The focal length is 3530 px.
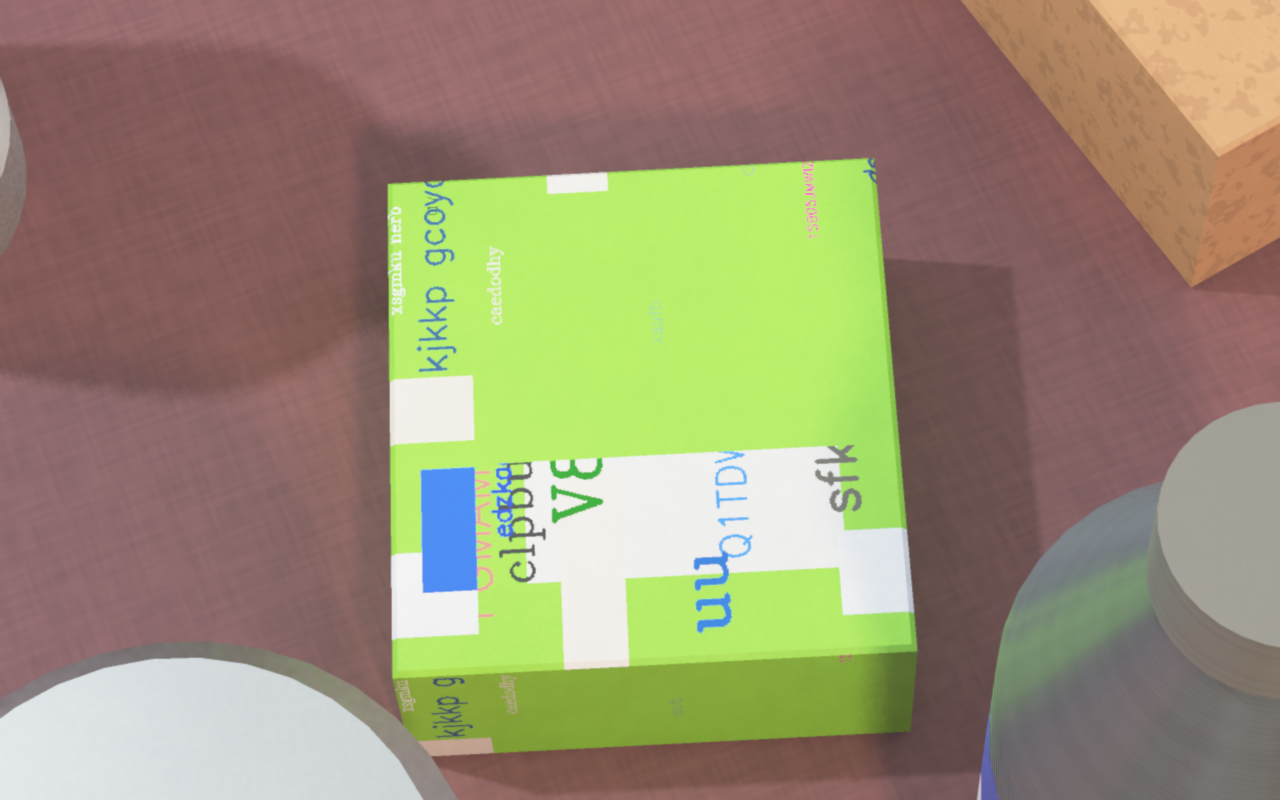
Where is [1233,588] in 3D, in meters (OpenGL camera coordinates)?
(0.064, -0.020, -0.378)

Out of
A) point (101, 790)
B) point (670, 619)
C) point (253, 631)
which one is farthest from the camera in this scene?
point (253, 631)

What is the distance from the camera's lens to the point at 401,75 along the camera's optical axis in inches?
23.37

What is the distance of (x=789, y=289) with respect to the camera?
536 mm

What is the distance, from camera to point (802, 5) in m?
0.598

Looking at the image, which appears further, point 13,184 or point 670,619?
point 13,184

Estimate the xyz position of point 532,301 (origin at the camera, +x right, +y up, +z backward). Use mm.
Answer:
(-16, 15, -536)

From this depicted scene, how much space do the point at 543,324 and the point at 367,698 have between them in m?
0.122

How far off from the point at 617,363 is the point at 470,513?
0.108ft

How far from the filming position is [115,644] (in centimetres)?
54.5

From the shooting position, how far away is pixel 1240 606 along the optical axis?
377mm

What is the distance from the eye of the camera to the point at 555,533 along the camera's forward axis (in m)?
0.517

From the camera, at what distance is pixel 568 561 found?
20.27 inches

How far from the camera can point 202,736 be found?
0.417 m

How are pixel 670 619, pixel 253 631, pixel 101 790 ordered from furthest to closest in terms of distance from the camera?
1. pixel 253 631
2. pixel 670 619
3. pixel 101 790

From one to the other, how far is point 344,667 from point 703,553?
64 mm

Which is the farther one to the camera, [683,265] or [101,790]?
[683,265]

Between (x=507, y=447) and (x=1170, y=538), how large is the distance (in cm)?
16.2

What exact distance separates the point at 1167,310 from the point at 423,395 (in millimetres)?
124

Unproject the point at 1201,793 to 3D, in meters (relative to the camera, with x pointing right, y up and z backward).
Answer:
(0.064, -0.045, -0.399)

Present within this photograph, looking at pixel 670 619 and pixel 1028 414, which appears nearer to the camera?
pixel 670 619

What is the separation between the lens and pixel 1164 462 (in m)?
0.554

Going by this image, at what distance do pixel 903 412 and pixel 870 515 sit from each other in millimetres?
46
